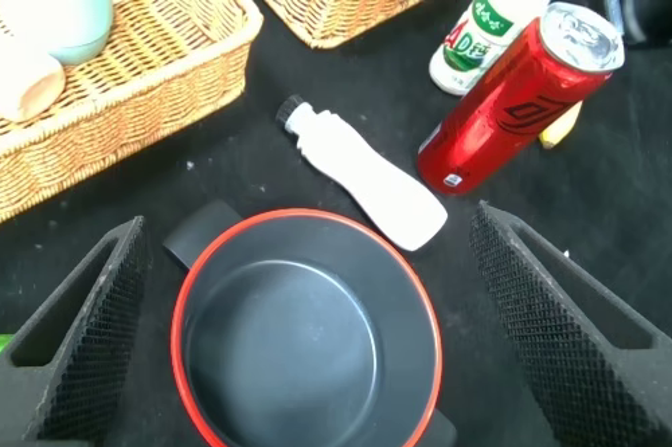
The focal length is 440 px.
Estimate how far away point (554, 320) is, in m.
0.09
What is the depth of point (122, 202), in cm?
30.2
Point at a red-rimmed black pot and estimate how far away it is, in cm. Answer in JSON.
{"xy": [305, 348], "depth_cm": 29.1}
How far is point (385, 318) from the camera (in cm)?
28.6
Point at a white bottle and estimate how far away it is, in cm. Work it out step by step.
Location: (398, 202)
Edges: (290, 99), (432, 236)
Span in pixels = sqrt((432 - 290)**2 + (236 - 99)**2) = 197 px
True span ~ 14.8 cm
Depth = focal length * true span / span in pixels = 440 * 14.8 / 197 = 33.1 cm
